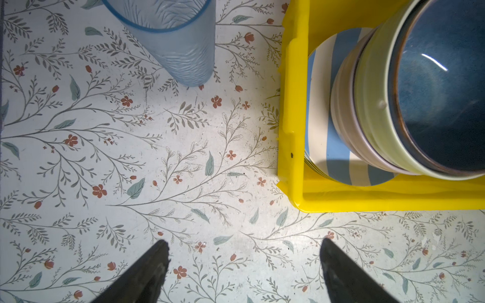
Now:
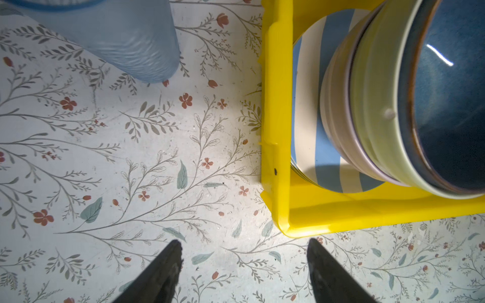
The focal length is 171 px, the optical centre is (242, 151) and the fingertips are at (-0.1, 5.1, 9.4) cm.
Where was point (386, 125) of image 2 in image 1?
[380, 114]
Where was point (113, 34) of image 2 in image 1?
[182, 46]
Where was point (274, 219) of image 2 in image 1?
[290, 196]
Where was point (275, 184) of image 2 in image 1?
[290, 166]
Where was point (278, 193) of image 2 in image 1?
[294, 173]
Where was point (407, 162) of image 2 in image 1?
[399, 143]
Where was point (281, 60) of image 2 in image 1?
[298, 67]
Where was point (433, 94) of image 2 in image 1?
[436, 98]
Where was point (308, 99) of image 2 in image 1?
[321, 101]
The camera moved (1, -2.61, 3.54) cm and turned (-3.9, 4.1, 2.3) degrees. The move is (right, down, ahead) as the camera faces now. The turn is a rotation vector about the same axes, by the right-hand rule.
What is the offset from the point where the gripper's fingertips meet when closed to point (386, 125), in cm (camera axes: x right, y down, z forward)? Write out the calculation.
In image 1: (380, 114)
Lens distortion: small
Without the rotation = (380, 114) rotated by (3.9, -4.1, -2.3) degrees = (361, 99)
Parallax in y = 99 - 125 = -26 px
Pixels from centre = 99 - 151 = -52 px
Depth = (focal length * move down - pixels from centre * move ahead) / parallax = (171 * (-2.61) - (-52) * 3.54) / (-26) = (-446.31 - (-184.08)) / (-26) = -262.23 / (-26) = 10.1 cm
Right of the camera = (x - centre x) * depth / focal length = (386 - 242) * 10.1 / 171 = 8.5 cm
Down from the camera = (y - centre y) * depth / focal length = (125 - 151) * 10.1 / 171 = -1.5 cm
From the fingertips = (right, down, depth) - fingertips = (8.5, -1.5, 10.1) - (-0.1, 5.1, 9.4) = (8.6, -6.6, 0.7) cm
Between the fingers? no
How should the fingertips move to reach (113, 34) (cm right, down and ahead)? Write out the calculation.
In image 1: (182, 46)
Lens distortion: small
Without the rotation = (182, 46) rotated by (3.9, -4.1, -2.3) degrees = (160, 29)
Parallax in x = 160 - 113 = 47 px
Pixels from centre = 160 - 242 = -82 px
Depth = (focal length * move right - pixels from centre * move ahead) / parallax = (171 * 1 - (-82) * 3.54) / 47 = (171 - (-290.28)) / 47 = 461.28 / 47 = 9.8 cm
Right of the camera ~ -7.5 cm
Down from the camera ~ -6.3 cm
From the fingertips = (right, down, depth) - fingertips = (-7.5, -6.3, 9.8) - (-0.1, 5.1, 9.4) = (-7.4, -11.4, 0.4) cm
Between the fingers? no
